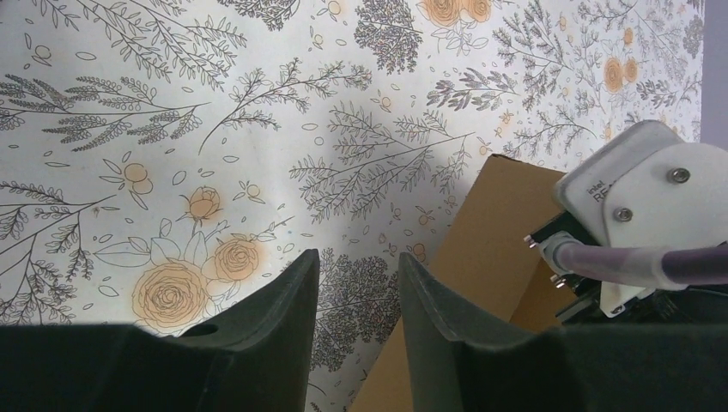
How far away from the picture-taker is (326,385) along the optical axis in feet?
0.88

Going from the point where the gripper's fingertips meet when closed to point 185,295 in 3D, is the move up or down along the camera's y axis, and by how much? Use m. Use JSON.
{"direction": "down", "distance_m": 0.032}

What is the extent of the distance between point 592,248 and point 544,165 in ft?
0.89

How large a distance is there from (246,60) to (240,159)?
0.197ft

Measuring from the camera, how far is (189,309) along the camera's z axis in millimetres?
217

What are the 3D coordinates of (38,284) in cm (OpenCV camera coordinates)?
(-16.3, 3.7, 18.1)

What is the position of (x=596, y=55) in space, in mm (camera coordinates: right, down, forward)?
(255, -171, 404)

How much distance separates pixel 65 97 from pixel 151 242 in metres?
0.08

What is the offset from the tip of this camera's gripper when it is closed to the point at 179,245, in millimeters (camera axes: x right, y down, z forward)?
(-105, 2, 63)

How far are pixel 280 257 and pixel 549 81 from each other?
0.32 meters

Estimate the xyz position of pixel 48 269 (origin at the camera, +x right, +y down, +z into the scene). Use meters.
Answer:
(-0.159, 0.030, 0.183)

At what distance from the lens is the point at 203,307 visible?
0.725 ft

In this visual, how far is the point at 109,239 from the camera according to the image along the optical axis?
195 millimetres

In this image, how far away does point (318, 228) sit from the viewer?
10.04 inches

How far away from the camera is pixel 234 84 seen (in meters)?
0.22

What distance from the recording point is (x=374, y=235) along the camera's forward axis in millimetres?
278

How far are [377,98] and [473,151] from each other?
0.343ft

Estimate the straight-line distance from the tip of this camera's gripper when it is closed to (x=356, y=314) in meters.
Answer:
0.14

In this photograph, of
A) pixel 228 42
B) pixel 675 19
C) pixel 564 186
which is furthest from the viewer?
pixel 675 19

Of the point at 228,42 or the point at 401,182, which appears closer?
the point at 228,42

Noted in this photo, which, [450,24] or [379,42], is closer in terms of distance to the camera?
[379,42]

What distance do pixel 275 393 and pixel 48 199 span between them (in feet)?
0.59

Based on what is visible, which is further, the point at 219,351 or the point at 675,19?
the point at 675,19

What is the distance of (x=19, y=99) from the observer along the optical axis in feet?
0.57

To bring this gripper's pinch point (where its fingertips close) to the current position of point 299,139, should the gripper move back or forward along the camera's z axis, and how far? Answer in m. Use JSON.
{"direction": "forward", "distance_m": 0.094}

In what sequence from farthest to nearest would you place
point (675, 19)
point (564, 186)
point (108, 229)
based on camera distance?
point (675, 19), point (108, 229), point (564, 186)

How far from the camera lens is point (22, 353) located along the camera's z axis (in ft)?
0.11
